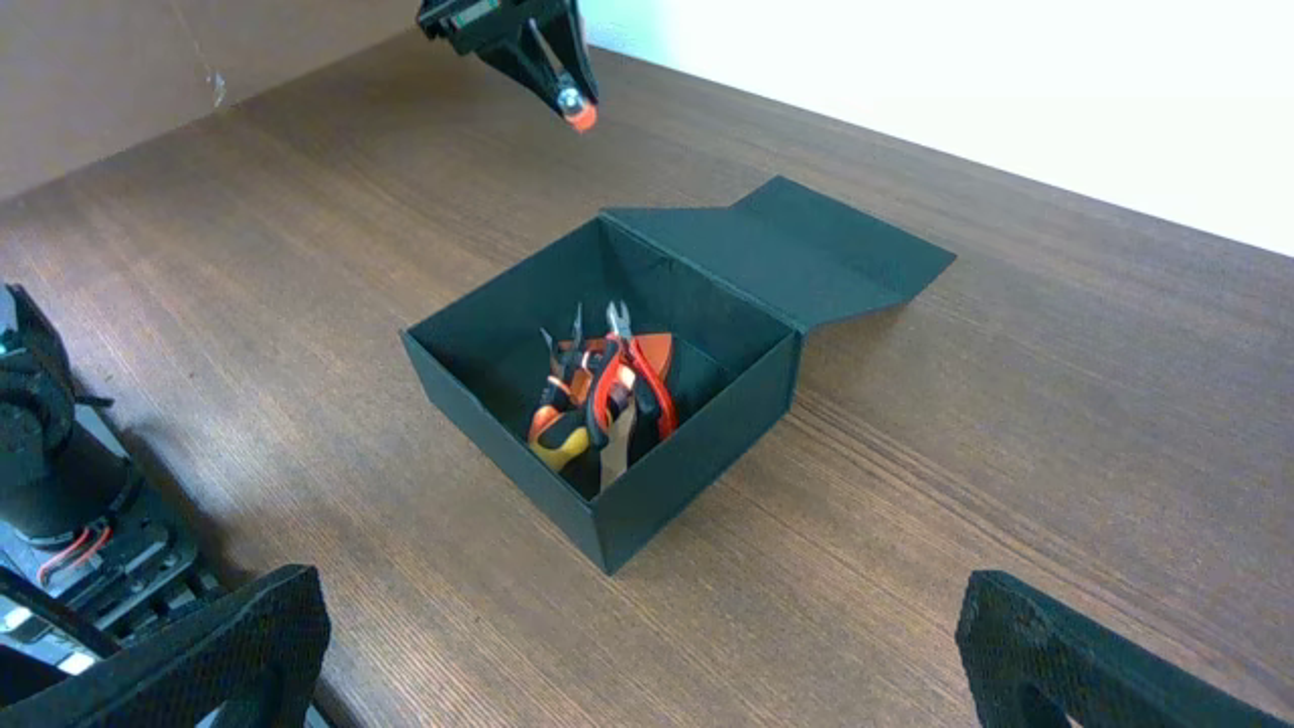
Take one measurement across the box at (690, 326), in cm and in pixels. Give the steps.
Real size ≈ 21.5 cm
Edges: (592, 219), (777, 420)
Apparent size = sqrt((777 - 592)^2 + (420 - 219)^2) = 273 px
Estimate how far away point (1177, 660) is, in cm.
35.1
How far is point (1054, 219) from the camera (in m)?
0.62
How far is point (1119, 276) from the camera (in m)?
0.56
